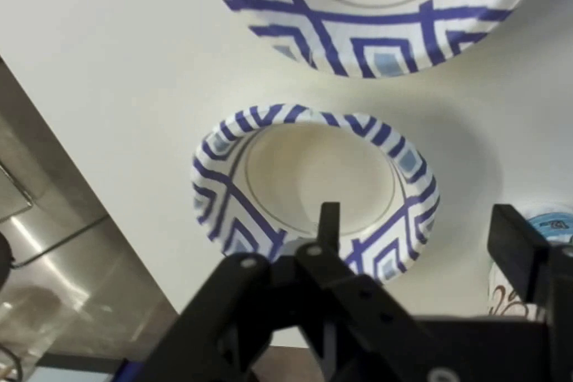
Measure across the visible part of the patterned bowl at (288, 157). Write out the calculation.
Physical span ≈ 13.7 cm
Edge pixels: (193, 166), (436, 209)
Apparent span = √((436 − 193)² + (209 − 166)²) = 247 px
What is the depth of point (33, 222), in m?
1.62
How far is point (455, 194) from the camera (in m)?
0.26
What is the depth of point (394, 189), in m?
0.27
